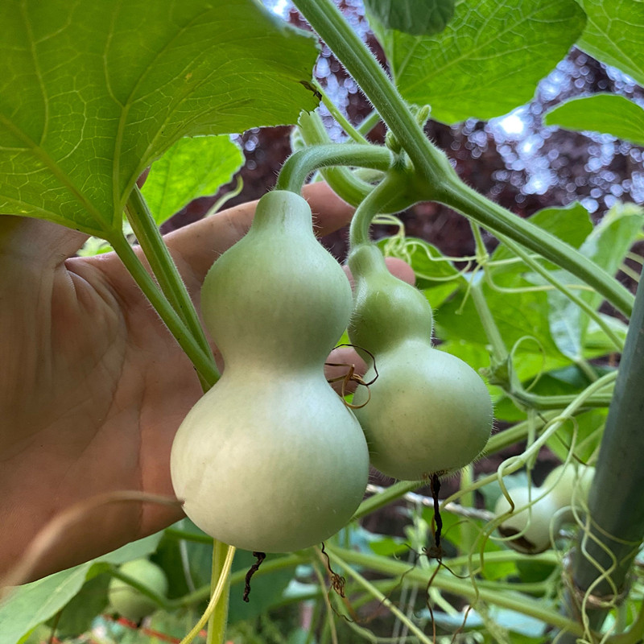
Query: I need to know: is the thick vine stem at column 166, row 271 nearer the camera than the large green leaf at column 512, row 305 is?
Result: Yes
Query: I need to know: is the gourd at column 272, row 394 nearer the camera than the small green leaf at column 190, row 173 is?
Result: Yes
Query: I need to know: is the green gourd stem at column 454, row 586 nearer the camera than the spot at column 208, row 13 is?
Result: No
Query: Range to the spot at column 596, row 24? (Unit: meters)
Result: Approx. 0.336 meters
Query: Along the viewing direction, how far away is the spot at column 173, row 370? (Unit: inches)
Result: Approx. 14.7 inches
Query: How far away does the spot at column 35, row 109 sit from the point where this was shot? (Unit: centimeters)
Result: Approx. 25.0 centimeters
